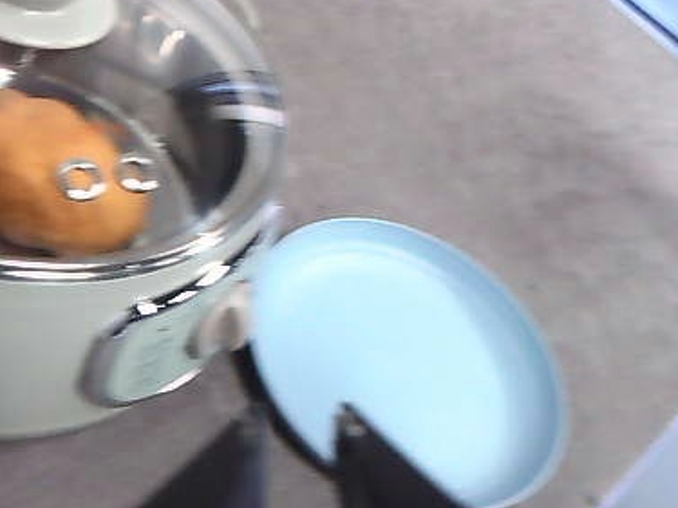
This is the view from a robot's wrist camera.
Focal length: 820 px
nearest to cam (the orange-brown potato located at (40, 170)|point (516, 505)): The orange-brown potato located at (40, 170).
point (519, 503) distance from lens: 46.7 centimeters.
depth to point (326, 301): 50.1 centimeters.
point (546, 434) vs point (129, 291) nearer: Point (129, 291).
